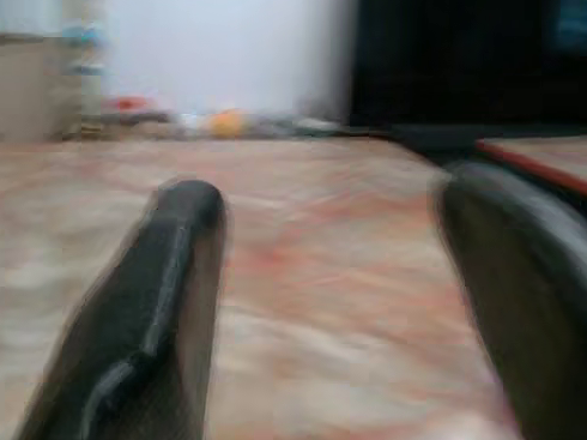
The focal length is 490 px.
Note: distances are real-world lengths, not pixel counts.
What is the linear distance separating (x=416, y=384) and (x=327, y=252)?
0.630 feet

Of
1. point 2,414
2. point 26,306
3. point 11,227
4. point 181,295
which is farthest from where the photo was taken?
point 11,227

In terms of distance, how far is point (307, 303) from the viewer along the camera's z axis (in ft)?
1.265

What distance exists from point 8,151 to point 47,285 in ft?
1.792

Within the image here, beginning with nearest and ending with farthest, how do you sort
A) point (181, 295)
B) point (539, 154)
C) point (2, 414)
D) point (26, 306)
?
point (181, 295), point (2, 414), point (26, 306), point (539, 154)

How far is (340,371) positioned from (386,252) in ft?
0.635

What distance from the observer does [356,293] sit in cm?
40.4

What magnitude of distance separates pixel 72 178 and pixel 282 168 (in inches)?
13.23

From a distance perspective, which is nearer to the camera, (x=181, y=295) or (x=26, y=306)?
(x=181, y=295)

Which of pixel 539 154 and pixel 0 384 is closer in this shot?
pixel 0 384

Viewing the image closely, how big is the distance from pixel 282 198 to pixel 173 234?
0.568m

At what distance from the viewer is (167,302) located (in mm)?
63

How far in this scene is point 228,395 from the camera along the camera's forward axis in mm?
285

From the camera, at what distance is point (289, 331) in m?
0.348

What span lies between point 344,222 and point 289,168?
279 millimetres

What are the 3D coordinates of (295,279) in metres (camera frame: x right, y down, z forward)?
(0.001, 0.052, 0.421)

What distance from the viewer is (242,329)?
34.8 centimetres

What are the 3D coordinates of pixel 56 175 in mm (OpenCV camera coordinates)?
(-377, -71, 750)

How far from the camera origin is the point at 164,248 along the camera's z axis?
69mm

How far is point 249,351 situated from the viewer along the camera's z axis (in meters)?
0.323

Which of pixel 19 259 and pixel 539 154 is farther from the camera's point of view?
pixel 539 154

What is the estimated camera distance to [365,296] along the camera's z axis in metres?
0.400

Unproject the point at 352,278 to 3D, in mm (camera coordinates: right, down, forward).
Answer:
(51, 51, 428)
